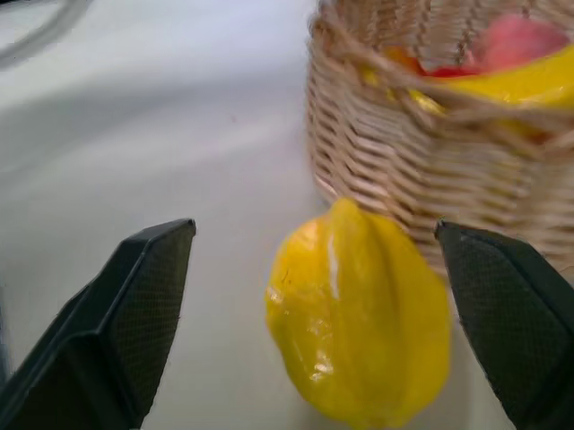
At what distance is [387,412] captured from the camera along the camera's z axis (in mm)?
114

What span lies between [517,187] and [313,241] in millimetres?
81

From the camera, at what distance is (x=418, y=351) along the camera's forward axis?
11.9cm

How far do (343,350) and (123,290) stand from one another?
0.261 feet

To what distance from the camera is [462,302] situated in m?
0.09

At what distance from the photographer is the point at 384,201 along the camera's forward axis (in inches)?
6.75

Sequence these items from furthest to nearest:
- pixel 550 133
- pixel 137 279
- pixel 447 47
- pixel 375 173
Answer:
pixel 447 47, pixel 375 173, pixel 550 133, pixel 137 279

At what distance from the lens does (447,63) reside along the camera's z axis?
0.894 feet

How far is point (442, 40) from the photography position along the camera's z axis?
264 mm

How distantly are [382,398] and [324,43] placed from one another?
0.14 meters

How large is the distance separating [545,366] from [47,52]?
1.603ft

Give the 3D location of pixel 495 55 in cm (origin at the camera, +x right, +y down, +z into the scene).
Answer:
(13.6, -10.2, 22.3)

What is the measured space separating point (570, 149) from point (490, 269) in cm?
7.2

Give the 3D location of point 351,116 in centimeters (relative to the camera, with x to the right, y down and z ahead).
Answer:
(3.0, -4.3, 15.6)

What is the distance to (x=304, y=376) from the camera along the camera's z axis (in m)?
0.12

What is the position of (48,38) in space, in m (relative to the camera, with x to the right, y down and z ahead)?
(-0.272, -0.206, 0.407)

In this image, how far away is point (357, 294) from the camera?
126 millimetres

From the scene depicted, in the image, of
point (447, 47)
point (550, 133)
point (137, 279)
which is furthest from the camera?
point (447, 47)

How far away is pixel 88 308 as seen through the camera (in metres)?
0.06

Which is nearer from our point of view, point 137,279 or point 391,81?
point 137,279

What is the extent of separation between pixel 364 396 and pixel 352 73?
4.69 inches

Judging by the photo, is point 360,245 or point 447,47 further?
point 447,47

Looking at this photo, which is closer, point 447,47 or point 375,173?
point 375,173
